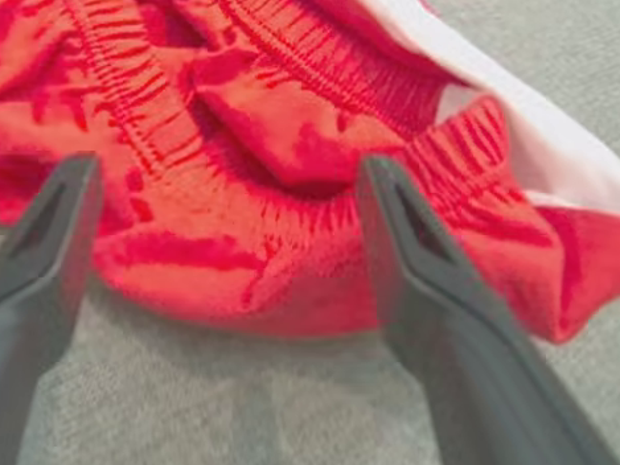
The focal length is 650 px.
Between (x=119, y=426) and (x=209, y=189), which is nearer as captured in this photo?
(x=119, y=426)

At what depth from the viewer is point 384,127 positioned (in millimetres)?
157

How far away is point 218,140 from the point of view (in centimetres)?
15.9

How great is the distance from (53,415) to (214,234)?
49 mm

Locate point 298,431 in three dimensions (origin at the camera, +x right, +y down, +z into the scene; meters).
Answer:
(-0.003, 0.043, 0.149)

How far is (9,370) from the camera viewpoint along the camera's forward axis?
7.1 cm

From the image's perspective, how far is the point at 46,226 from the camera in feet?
0.282

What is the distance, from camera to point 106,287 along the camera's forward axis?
0.469 feet

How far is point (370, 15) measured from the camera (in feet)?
0.526

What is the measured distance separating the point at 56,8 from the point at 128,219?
0.179ft

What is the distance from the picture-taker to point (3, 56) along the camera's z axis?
133 mm

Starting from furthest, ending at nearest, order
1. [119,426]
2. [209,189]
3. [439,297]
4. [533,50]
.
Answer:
1. [533,50]
2. [209,189]
3. [119,426]
4. [439,297]

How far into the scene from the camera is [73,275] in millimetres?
86

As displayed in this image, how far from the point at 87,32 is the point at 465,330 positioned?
11.0 centimetres

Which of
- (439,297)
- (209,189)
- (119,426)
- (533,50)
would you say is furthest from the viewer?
(533,50)

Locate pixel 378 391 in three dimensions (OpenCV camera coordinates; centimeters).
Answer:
(1.5, 3.7, 16.3)

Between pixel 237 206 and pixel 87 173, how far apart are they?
5.9 centimetres

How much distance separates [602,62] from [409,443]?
0.213 metres

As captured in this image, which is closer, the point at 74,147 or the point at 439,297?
the point at 439,297

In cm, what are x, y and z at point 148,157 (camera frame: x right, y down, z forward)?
(-3.7, -1.7, 14.5)

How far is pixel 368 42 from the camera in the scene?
167 mm

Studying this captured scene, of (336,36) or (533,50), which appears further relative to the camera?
(533,50)
